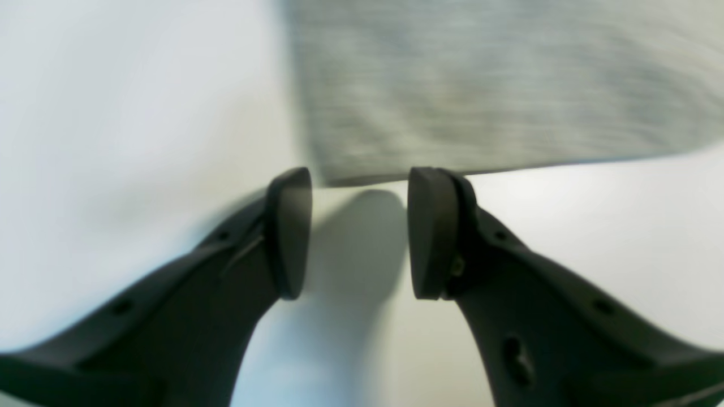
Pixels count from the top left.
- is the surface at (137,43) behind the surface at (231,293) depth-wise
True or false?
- True
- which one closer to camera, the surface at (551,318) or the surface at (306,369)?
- The surface at (551,318)
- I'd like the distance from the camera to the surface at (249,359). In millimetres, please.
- 105 millimetres
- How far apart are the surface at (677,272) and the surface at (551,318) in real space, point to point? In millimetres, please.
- 111 millimetres
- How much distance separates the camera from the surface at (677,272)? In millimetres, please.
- 123 millimetres
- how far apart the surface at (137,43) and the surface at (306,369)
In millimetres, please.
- 134 millimetres
